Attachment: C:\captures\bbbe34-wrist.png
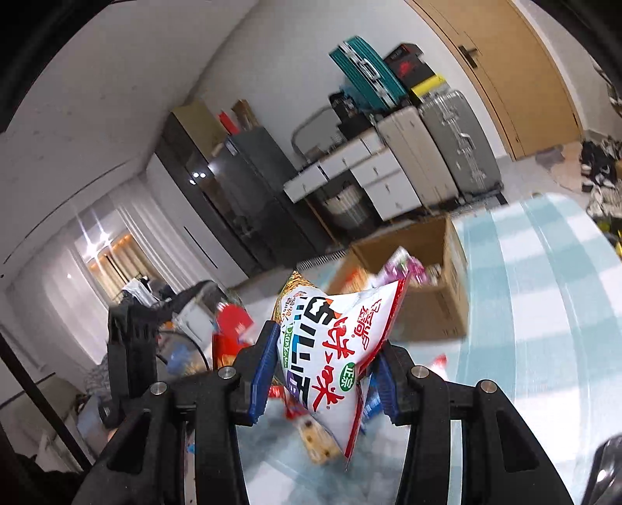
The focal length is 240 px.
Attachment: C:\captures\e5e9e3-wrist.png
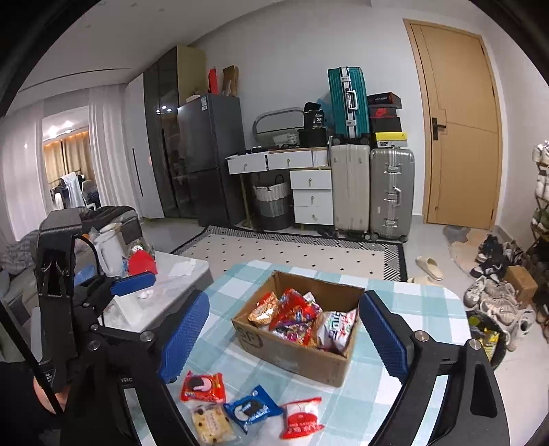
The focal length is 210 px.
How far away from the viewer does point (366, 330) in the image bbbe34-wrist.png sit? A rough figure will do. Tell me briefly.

Looks like 0.1 m.

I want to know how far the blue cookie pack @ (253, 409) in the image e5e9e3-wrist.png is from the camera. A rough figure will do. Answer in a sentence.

I'd estimate 0.3 m.

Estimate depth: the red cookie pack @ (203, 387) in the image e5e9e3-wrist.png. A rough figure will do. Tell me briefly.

Estimated at 0.3 m.

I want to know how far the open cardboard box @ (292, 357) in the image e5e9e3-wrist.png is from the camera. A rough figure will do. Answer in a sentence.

That's 0.3 m.

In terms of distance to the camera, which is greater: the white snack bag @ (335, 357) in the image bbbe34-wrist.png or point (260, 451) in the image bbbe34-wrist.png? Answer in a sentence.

I think point (260, 451) in the image bbbe34-wrist.png.

